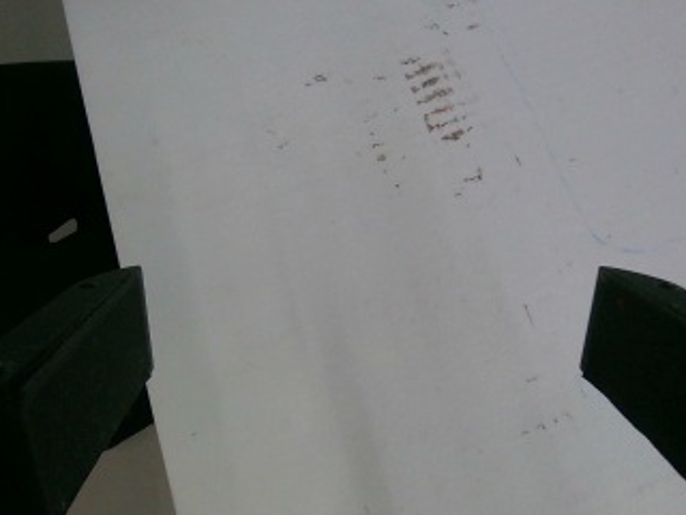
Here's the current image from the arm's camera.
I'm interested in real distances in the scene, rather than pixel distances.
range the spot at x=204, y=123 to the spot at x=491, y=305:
22.7 cm
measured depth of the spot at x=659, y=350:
7.8 cm
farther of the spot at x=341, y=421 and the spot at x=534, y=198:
The spot at x=534, y=198
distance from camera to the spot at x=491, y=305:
29.9 cm
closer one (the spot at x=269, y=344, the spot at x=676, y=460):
The spot at x=676, y=460
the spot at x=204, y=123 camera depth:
31.7 cm
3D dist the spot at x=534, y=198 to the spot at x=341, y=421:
19.4 cm
